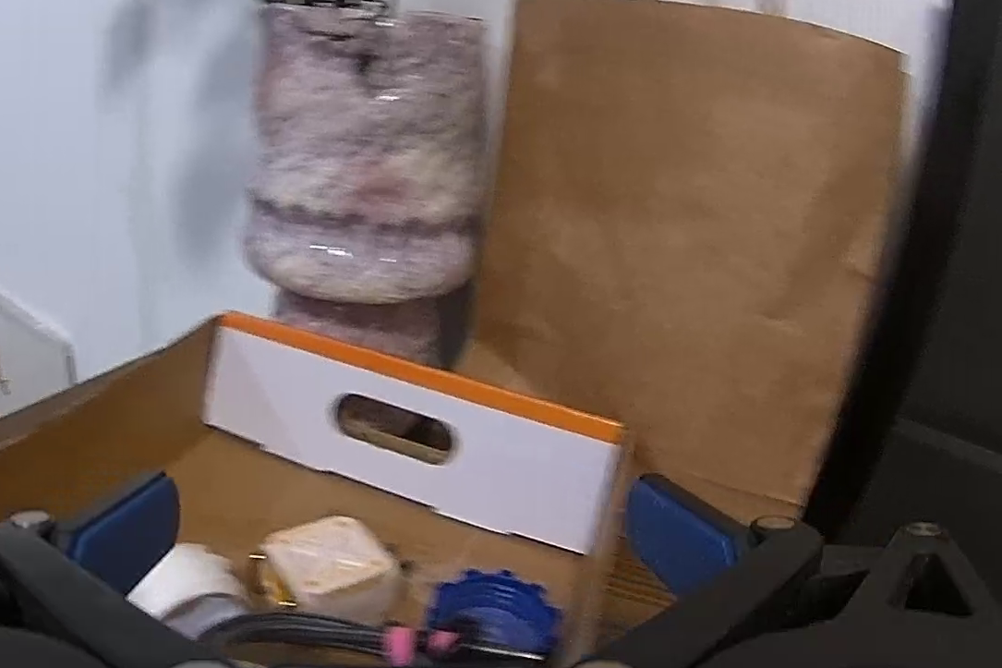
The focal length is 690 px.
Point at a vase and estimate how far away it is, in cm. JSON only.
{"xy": [369, 109], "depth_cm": 31.4}
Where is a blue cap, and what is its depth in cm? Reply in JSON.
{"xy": [508, 610], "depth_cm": 26.2}
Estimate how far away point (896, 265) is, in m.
0.27
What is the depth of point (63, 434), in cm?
27.5
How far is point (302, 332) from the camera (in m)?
0.36
